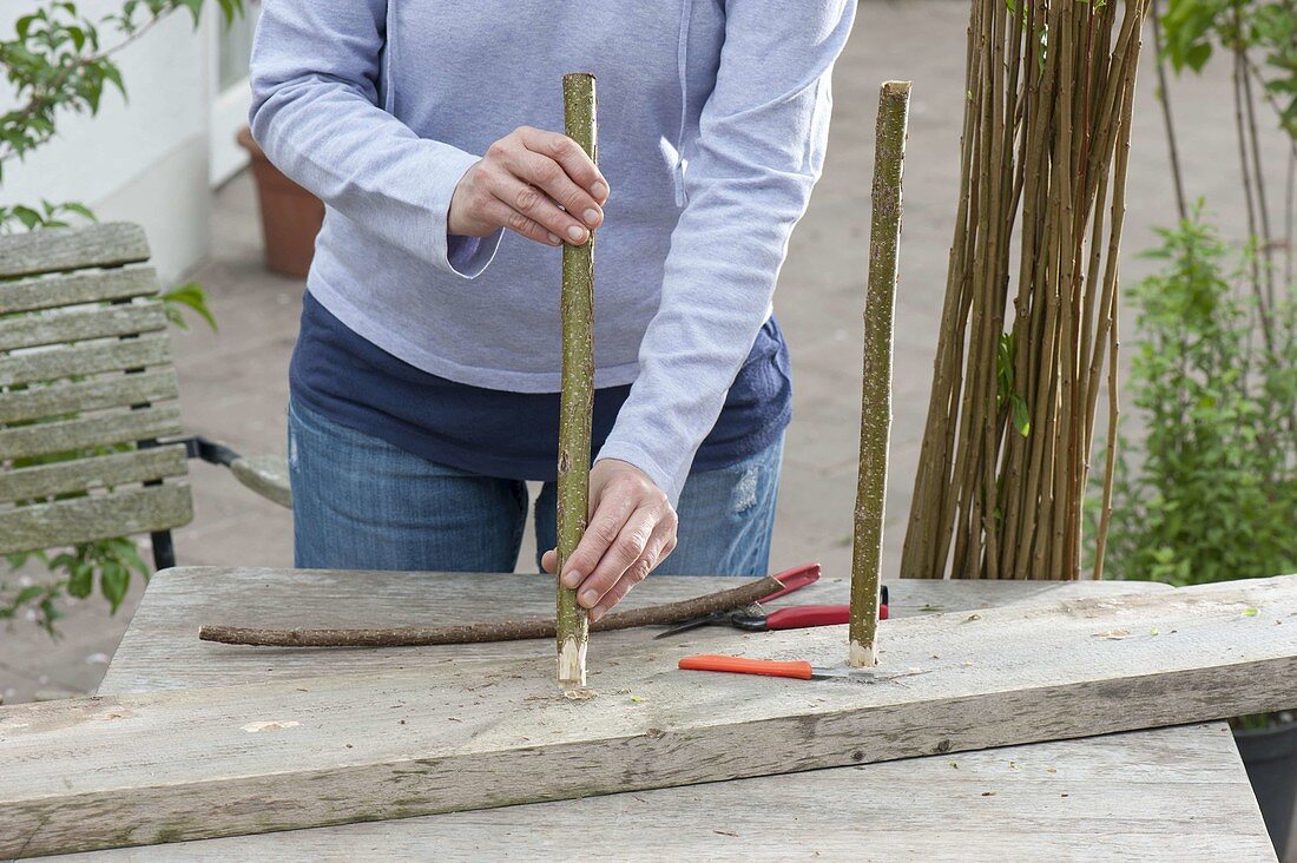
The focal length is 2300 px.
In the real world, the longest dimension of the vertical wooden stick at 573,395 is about 0.4m.
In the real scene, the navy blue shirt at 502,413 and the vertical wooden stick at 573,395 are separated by 0.2m, point to point.
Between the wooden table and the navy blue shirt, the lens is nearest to the wooden table.
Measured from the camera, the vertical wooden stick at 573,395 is 1.6m away.
